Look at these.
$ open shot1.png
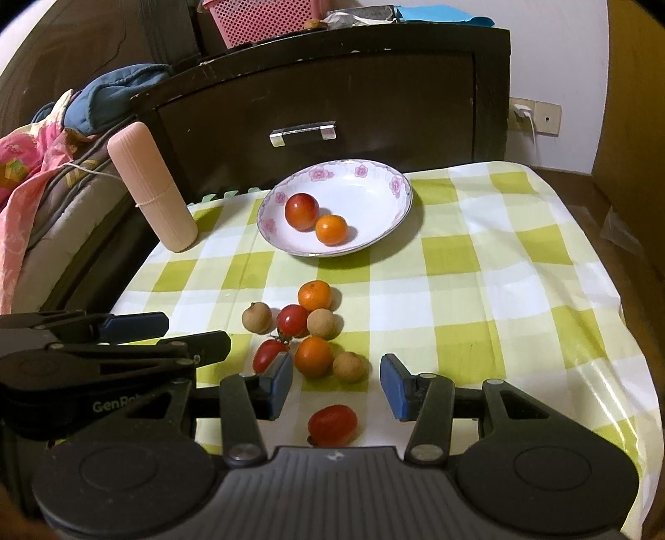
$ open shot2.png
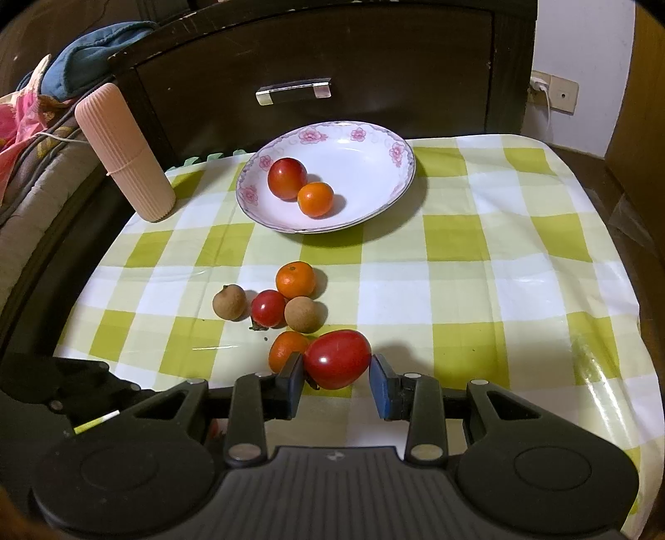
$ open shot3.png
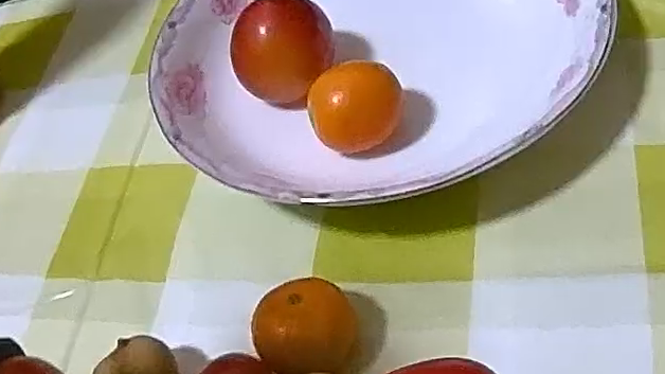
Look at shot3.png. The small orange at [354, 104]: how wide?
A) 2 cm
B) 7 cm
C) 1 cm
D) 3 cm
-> D
